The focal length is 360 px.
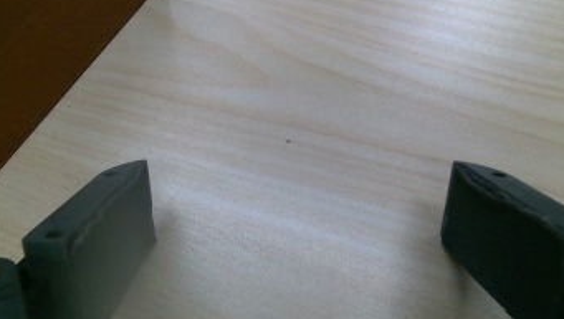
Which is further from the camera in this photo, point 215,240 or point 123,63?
point 123,63

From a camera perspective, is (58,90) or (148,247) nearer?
(148,247)

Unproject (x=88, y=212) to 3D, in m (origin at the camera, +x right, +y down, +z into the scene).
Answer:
(-0.040, 0.011, 0.072)

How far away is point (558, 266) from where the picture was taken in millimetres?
63

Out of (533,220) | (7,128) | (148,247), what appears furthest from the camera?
(7,128)

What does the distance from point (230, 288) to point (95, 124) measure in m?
0.089

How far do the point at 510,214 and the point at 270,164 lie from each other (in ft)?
0.256

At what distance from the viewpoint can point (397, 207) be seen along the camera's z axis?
0.128 m

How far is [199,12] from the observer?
0.173 m

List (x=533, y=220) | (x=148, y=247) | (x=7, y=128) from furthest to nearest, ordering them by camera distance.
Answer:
(x=7, y=128) → (x=148, y=247) → (x=533, y=220)

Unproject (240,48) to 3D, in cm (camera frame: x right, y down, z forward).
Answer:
(-1.9, -5.0, 16.1)

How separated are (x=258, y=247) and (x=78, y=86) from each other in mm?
108

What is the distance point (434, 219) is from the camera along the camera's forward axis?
0.413 feet

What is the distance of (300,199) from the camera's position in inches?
4.97

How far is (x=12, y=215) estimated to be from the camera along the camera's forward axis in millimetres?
126

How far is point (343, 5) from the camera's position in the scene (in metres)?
0.175

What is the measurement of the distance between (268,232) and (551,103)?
0.409 feet

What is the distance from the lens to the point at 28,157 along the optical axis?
0.137m

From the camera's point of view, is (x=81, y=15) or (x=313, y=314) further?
(x=81, y=15)

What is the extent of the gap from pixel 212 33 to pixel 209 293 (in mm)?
115

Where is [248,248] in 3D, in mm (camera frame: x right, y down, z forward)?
(-11, 29, 118)

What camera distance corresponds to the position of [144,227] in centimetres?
9.6

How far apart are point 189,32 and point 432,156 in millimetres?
119
